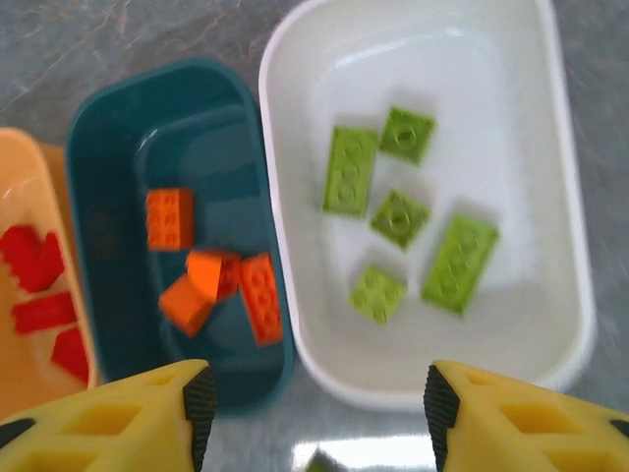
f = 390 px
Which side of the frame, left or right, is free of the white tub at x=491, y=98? left
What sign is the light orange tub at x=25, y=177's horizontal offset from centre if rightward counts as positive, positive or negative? negative
